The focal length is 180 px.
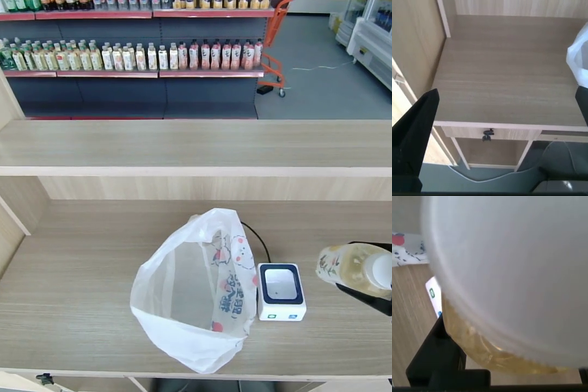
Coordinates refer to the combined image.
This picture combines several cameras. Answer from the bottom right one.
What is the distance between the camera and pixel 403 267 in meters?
0.334

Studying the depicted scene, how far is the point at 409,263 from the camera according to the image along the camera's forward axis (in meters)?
0.284

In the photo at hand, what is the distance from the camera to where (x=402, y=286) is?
327 millimetres

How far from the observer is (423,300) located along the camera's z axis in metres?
0.338

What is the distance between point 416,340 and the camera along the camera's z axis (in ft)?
1.038

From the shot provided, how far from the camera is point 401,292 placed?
32.3cm

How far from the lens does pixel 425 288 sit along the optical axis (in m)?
0.345

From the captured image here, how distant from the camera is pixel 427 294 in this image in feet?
1.126
